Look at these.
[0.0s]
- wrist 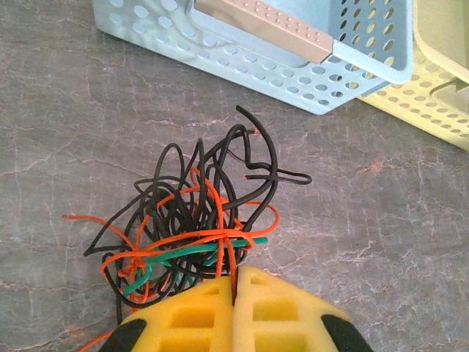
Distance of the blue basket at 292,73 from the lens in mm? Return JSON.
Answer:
{"value_mm": 199}
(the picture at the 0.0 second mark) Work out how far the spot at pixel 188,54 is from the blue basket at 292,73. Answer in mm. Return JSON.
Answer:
{"value_mm": 74}
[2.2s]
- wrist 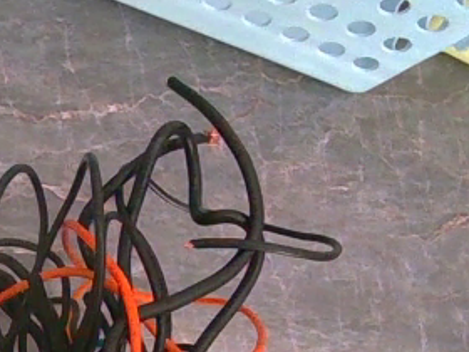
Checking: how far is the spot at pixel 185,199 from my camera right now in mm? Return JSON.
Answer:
{"value_mm": 221}
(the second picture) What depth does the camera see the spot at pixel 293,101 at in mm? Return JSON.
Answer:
{"value_mm": 252}
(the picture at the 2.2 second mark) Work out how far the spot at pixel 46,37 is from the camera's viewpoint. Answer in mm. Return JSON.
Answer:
{"value_mm": 212}
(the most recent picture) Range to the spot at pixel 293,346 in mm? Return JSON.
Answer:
{"value_mm": 222}
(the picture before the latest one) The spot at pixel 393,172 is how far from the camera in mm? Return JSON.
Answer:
{"value_mm": 281}
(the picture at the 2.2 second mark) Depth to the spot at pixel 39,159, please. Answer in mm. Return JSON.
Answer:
{"value_mm": 198}
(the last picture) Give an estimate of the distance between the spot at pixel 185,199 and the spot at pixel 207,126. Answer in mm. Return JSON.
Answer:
{"value_mm": 28}
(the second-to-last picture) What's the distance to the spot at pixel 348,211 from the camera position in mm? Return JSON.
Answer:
{"value_mm": 249}
